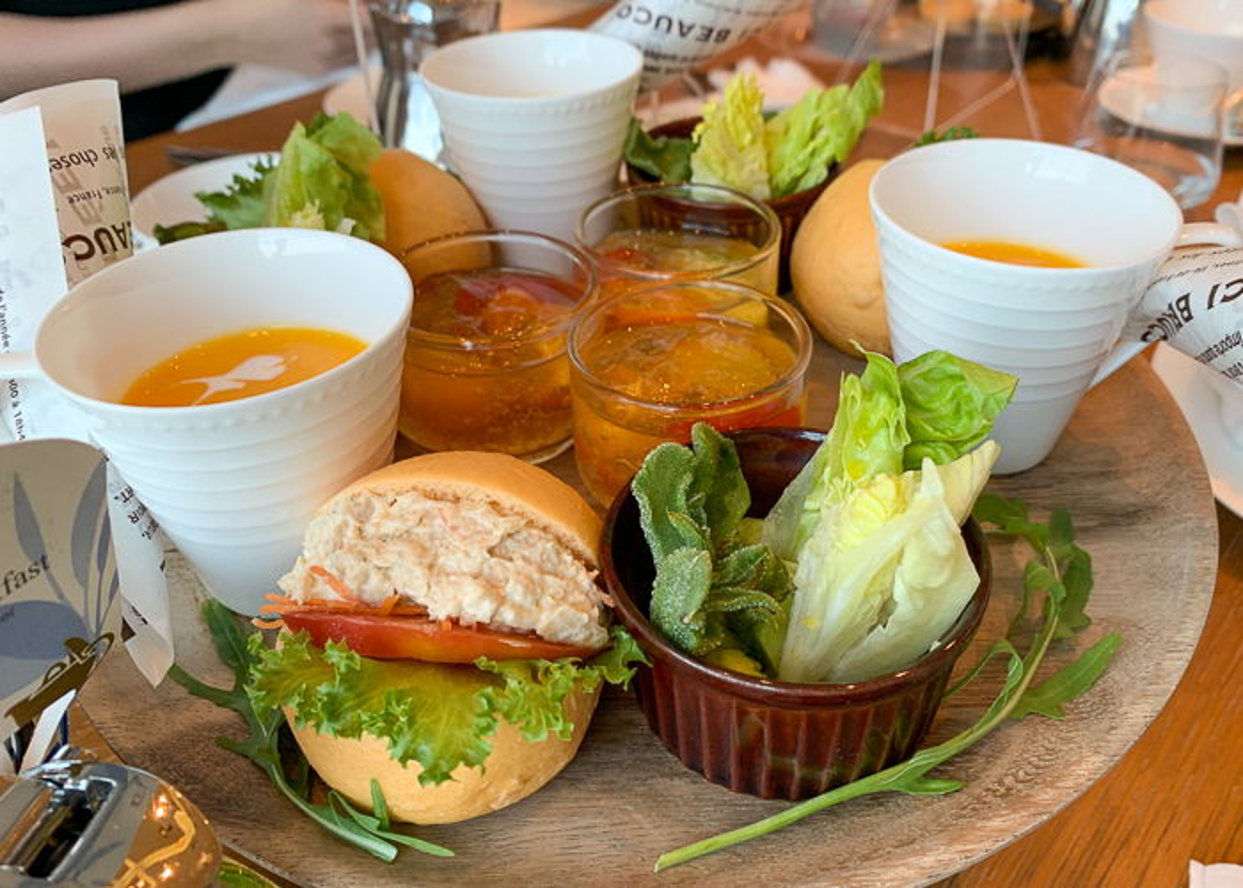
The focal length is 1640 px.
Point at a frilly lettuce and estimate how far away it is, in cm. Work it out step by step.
Pixel: (427, 698)
Opposite edges: (249, 691), (625, 681)
Apparent span = sqrt((625 - 249)**2 + (691 - 681)**2) = 376 px
Real span ~ 8.5 cm
Depth = focal length * real span / apparent span = 1640 * 8.5 / 376 = 37.1 cm
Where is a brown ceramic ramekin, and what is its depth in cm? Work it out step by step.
Pixel: (766, 709)
Opposite edges: (606, 528), (894, 762)
Apparent span = sqrt((894 - 606)**2 + (762 - 528)**2) = 371 px
Real span ~ 8.6 cm
Depth = focal length * real span / apparent span = 1640 * 8.6 / 371 = 38.0 cm
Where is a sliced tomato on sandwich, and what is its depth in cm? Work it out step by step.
Pixel: (403, 631)
Opposite edges: (261, 610), (595, 652)
Apparent span = sqrt((595 - 261)**2 + (652 - 610)**2) = 337 px
Real span ~ 7.7 cm
Depth = focal length * real span / apparent span = 1640 * 7.7 / 337 = 37.5 cm
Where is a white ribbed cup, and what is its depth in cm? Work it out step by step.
Pixel: (1016, 295)
Opposite edges: (878, 174), (1140, 345)
Apparent span = sqrt((1140 - 878)**2 + (345 - 174)**2) = 313 px
Real span ~ 9.0 cm
Depth = focal length * real span / apparent span = 1640 * 9.0 / 313 = 47.2 cm
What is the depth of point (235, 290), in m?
0.456
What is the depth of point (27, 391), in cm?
42.8
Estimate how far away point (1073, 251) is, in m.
0.499
